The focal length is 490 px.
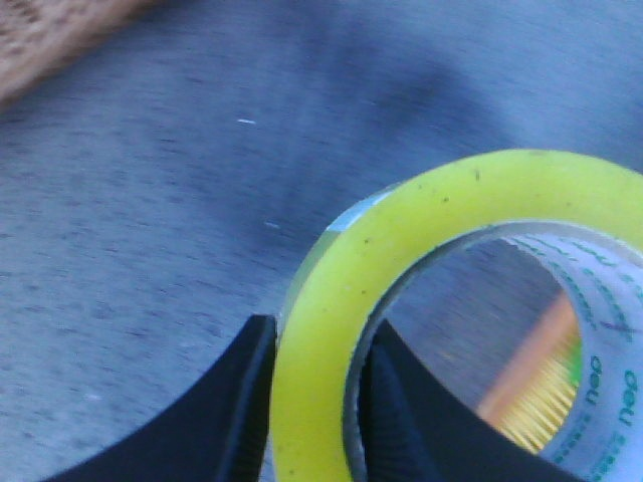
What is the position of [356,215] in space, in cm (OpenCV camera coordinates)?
(0.8, -0.3, 9.9)

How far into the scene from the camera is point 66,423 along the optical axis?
23.3 cm

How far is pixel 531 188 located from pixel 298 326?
2.00 inches

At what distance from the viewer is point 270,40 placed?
28.4cm

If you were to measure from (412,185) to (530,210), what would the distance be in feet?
0.075

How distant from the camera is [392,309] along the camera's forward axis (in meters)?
0.247

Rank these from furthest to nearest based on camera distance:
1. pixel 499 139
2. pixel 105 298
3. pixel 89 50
1. pixel 499 139
2. pixel 89 50
3. pixel 105 298

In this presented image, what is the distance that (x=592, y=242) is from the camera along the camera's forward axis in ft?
0.320

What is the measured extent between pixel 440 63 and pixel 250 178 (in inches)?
5.38

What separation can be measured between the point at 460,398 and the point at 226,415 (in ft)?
0.651

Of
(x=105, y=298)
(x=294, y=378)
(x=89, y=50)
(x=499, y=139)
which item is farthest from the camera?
(x=499, y=139)

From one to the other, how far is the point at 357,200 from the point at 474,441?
0.710ft

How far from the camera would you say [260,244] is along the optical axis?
26.5 centimetres

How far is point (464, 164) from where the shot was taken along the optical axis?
0.092 metres

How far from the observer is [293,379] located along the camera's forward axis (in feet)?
0.307

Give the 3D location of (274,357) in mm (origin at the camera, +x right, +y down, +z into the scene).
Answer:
(-9, 26, 102)

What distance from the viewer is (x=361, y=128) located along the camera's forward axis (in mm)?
287

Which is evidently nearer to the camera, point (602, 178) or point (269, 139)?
point (602, 178)

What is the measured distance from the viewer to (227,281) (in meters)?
0.258

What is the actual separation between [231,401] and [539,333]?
19.7 centimetres

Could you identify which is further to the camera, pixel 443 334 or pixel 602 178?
pixel 443 334

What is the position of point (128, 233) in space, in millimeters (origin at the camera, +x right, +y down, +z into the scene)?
(-97, 2, 254)
